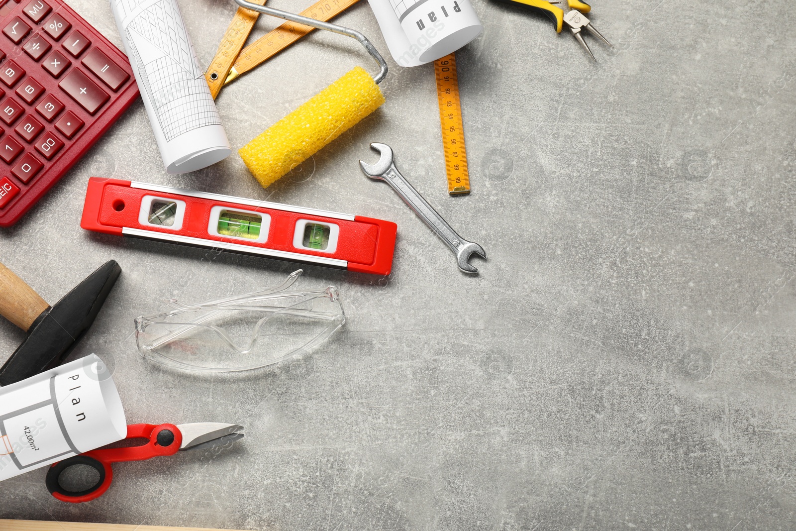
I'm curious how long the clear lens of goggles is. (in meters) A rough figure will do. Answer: 0.16 meters
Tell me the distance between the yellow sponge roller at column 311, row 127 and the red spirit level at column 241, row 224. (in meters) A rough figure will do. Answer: 0.09 meters
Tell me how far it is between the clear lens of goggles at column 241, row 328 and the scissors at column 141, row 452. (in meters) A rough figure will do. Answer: 0.11 meters
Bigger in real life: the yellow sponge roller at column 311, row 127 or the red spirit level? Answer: The red spirit level
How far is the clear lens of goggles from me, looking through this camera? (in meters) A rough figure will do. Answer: 0.47 meters
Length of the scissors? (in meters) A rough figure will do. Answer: 0.14 meters
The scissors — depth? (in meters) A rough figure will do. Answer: 0.43 meters
